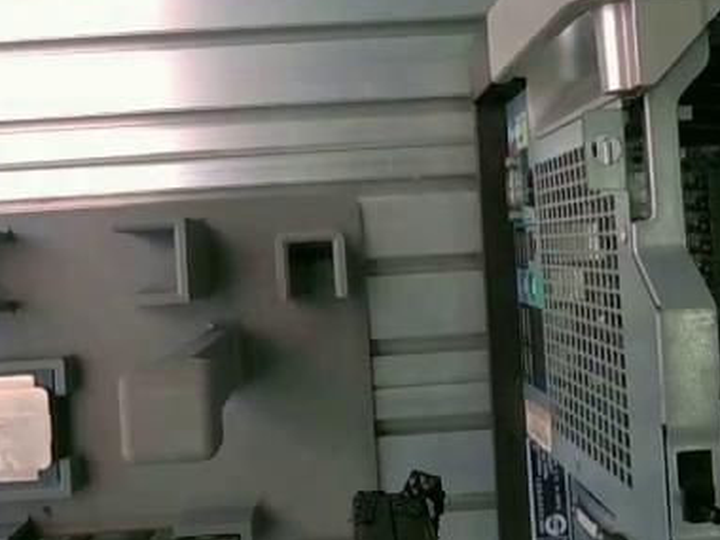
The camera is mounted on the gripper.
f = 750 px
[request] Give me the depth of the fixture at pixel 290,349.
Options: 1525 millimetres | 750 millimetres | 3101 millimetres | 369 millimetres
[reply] 369 millimetres
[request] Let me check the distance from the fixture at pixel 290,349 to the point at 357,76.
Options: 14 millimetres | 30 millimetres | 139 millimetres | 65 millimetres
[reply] 139 millimetres
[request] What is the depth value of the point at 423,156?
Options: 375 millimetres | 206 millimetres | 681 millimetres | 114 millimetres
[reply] 375 millimetres
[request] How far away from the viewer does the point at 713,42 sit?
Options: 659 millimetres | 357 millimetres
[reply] 357 millimetres
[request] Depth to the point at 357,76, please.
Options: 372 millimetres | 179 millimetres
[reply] 372 millimetres
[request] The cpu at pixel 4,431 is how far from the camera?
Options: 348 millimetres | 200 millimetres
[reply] 348 millimetres
